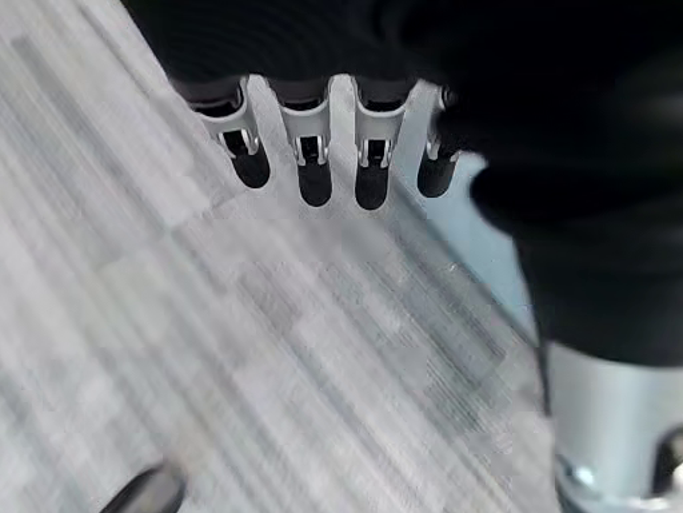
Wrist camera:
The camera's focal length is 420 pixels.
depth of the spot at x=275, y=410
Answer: 52.3 cm.
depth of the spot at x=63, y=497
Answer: 45.4 cm.
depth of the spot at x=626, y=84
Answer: 7.4 cm.
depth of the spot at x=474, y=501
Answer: 53.1 cm.
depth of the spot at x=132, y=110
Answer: 63.6 cm.
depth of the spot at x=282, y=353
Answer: 54.7 cm.
